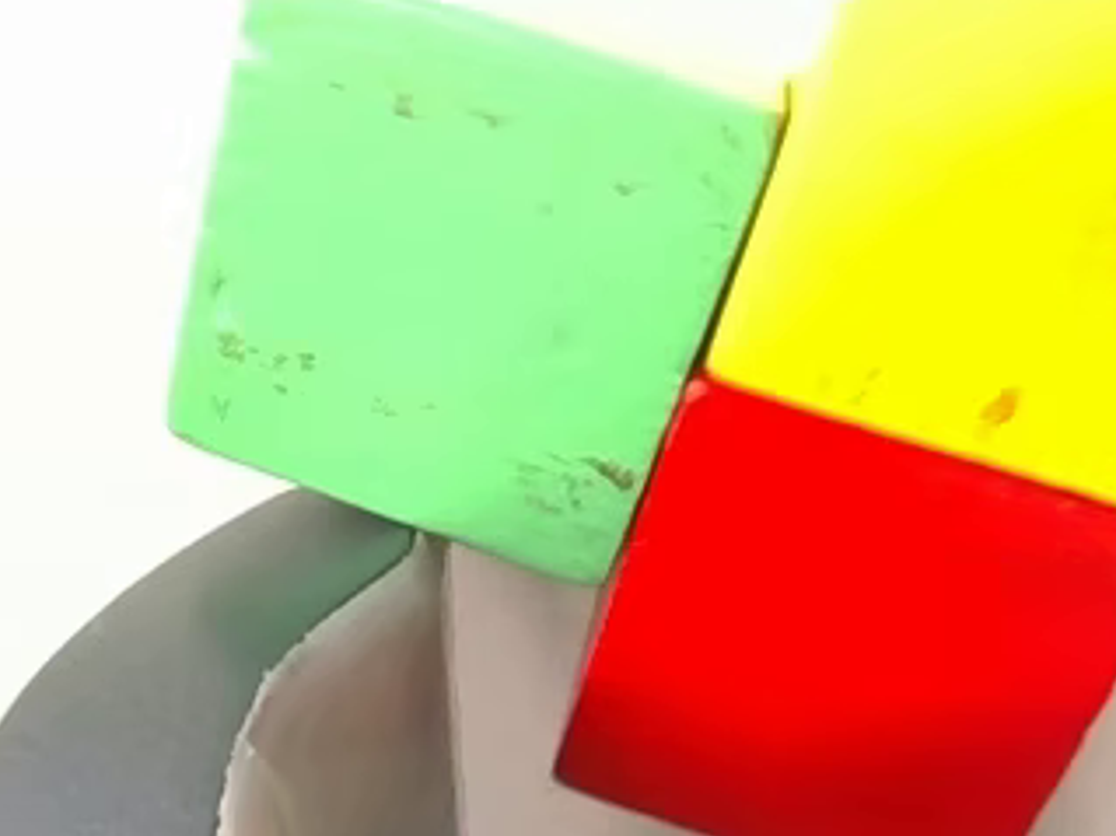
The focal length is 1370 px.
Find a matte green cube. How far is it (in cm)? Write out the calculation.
Position in the image: (477, 225)
Endpoints: (375, 507), (524, 34)
Apparent size = sqrt((524 - 375)^2 + (507 - 34)^2) = 496 px
True size: about 3.6 cm
Distance from the camera = focal length * true size / apparent size = 1370 * 3.6 / 496 = 9.9 cm
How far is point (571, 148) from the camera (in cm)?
9.3
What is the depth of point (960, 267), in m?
0.091
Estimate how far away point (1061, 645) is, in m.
0.100
